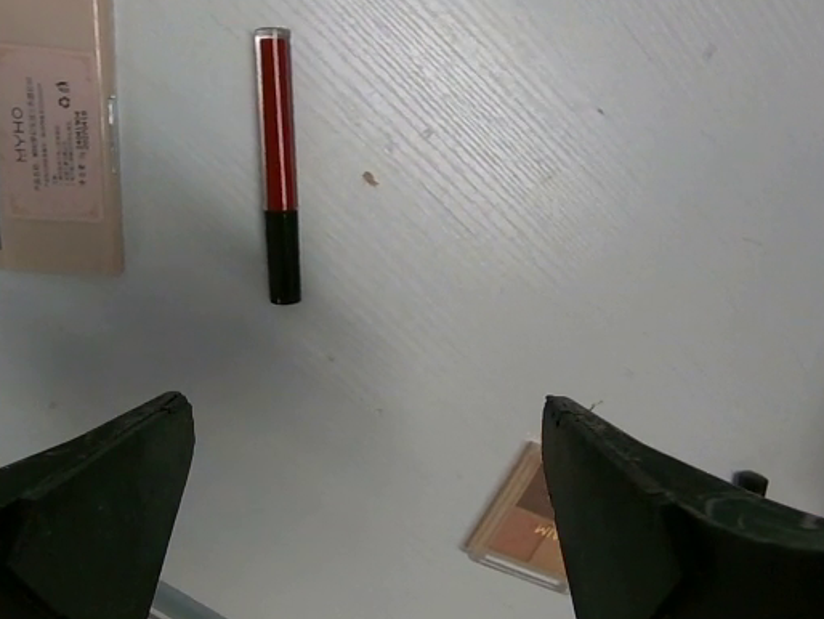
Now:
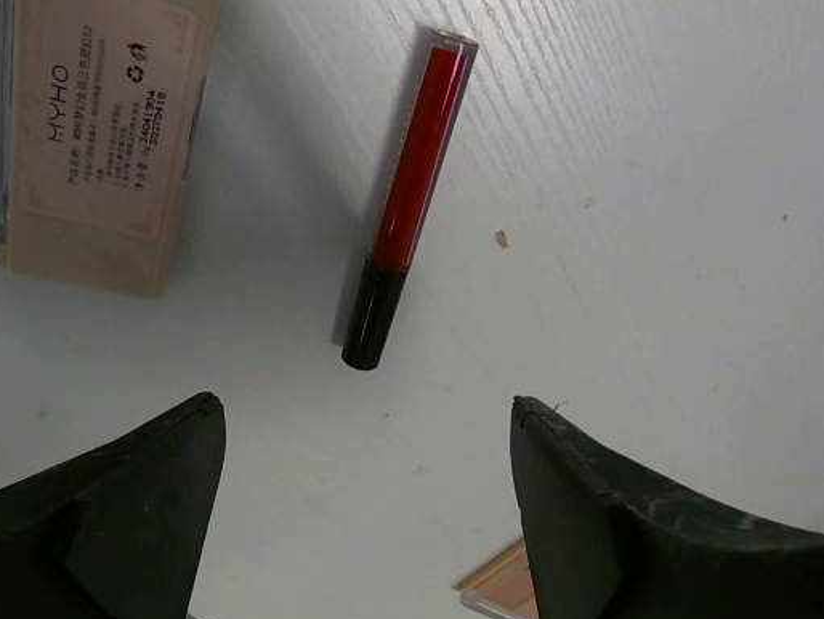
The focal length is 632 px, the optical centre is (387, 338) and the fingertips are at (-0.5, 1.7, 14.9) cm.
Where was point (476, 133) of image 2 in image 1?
[318, 98]
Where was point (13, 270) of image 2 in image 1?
[10, 269]
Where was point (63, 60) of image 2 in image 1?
[17, 103]
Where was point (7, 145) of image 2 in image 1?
out of view
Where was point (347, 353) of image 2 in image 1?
[272, 293]
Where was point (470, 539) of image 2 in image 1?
[456, 486]
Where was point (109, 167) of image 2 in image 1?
[60, 173]
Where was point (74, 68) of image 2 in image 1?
[25, 107]
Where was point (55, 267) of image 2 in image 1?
[37, 259]
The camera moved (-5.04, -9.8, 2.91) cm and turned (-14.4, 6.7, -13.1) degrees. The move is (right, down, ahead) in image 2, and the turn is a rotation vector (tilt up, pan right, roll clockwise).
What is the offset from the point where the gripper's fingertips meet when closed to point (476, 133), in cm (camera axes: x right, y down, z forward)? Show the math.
In image 1: (318, 98)
Lens distortion: small
Corrected for the turn = (318, 98) rotated by (14.4, -6.7, 13.1) degrees = (313, -133)
Disparity in y = -133 - 133 = -266 px
Pixels from centre = -133 - 338 = -471 px
Depth = (focal length · move down - pixels from centre · move ahead) / disparity = (632 · (-9.8) - (-471) · 2.91) / (-266) = (-6193.6 - (-1370.61)) / (-266) = -4822.99 / (-266) = 18.1 cm
Right of the camera = (x - centre x) · depth / focal length = (476 - 387) · 18.1 / 632 = 2.5 cm
Down from the camera = (y - centre y) · depth / focal length = (133 - 338) · 18.1 / 632 = -5.9 cm
From the fingertips = (right, down, depth) - fingertips = (2.5, -5.9, 18.1) - (-0.5, 1.7, 14.9) = (3.0, -7.6, 3.2) cm
Would closing now pinch that exact spot? no
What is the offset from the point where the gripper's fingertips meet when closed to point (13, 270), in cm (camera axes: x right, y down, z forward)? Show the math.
In image 1: (10, 269)
Lens distortion: small
Corrected for the turn = (10, 269) rotated by (14.4, -6.7, 13.1) degrees = (-86, -23)
Disparity in y = -23 - 270 = -293 px
Pixels from centre = -23 - 338 = -361 px
Depth = (focal length · move down - pixels from centre · move ahead) / disparity = (632 · (-9.8) - (-361) · 2.91) / (-293) = (-6193.6 - (-1050.51)) / (-293) = -5143.09 / (-293) = 17.6 cm
Right of the camera = (x - centre x) · depth / focal length = (13 - 387) · 17.6 / 632 = -10.4 cm
Down from the camera = (y - centre y) · depth / focal length = (270 - 338) · 17.6 / 632 = -1.9 cm
From the fingertips = (right, down, depth) - fingertips = (-10.4, -1.9, 17.6) - (-0.5, 1.7, 14.9) = (-9.9, -3.6, 2.7) cm
Would closing now pinch that exact spot? no
